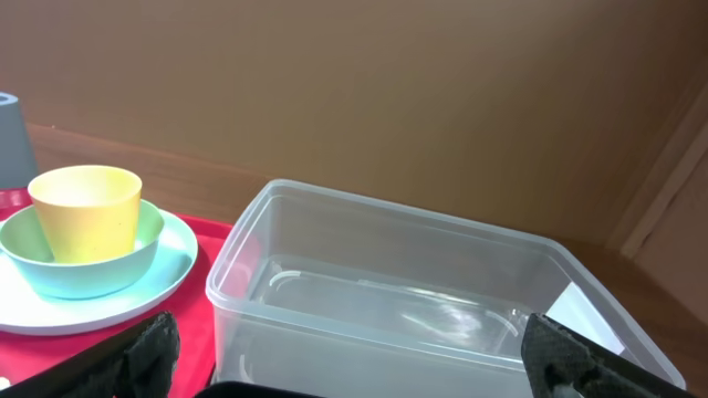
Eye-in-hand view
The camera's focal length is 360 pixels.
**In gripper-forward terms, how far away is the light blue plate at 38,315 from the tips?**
approximately 13.6 cm

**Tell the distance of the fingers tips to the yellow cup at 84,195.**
approximately 31.7 cm

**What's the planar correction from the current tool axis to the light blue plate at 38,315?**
left 24.0 cm / down 12.4 cm

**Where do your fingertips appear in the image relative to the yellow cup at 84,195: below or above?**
below

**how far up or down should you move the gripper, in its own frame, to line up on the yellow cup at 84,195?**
down 5.5 cm

